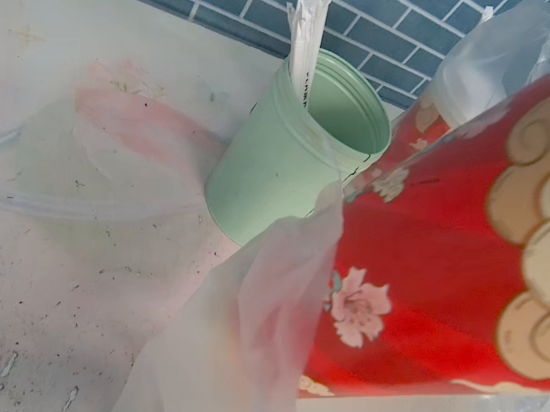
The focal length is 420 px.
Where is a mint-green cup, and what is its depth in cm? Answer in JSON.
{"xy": [295, 151], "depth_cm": 32.4}
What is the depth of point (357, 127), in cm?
36.2
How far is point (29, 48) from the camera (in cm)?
40.2
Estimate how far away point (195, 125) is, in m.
0.47
